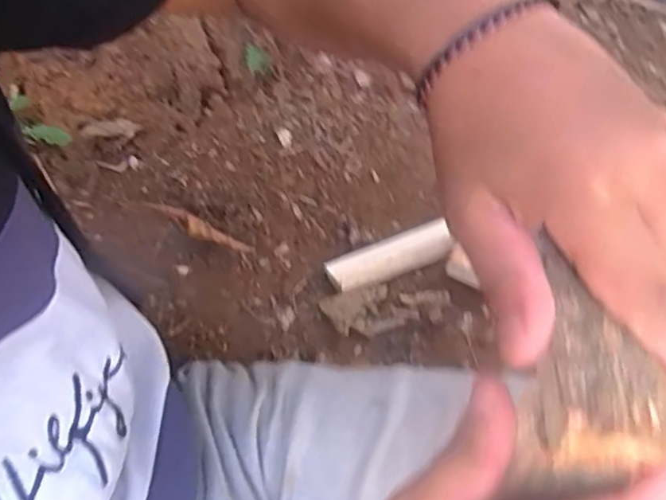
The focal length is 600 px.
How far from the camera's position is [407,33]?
0.218 metres

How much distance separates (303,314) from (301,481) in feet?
1.002

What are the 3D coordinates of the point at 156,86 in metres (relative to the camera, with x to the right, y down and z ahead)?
(-0.205, -0.191, 0.723)

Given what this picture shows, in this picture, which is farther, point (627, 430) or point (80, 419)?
point (80, 419)

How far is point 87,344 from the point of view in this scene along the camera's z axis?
30.6cm

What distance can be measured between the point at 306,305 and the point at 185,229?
16.0cm

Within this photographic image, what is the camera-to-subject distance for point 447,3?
20.7 centimetres

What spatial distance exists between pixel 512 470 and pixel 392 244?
1.705 ft

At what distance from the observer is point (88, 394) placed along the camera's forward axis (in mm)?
305

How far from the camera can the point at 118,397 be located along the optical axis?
326 mm

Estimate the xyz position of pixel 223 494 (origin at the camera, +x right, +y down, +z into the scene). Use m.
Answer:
(-0.064, 0.144, 0.359)

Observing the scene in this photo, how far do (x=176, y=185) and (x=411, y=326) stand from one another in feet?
1.040

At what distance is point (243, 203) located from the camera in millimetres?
732

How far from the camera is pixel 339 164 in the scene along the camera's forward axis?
80.3cm

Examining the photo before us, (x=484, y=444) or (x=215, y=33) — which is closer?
(x=484, y=444)

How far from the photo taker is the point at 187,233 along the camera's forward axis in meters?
0.682

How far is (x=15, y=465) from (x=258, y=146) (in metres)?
0.555

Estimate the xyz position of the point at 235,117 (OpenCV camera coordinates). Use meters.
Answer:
(-0.126, -0.173, 0.799)

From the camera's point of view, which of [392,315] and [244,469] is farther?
[392,315]

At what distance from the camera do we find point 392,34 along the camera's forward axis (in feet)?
0.742

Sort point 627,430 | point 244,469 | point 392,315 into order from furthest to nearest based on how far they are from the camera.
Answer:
point 392,315 → point 244,469 → point 627,430

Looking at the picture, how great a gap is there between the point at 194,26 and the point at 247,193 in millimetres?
211

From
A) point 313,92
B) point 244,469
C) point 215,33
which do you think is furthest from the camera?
point 313,92
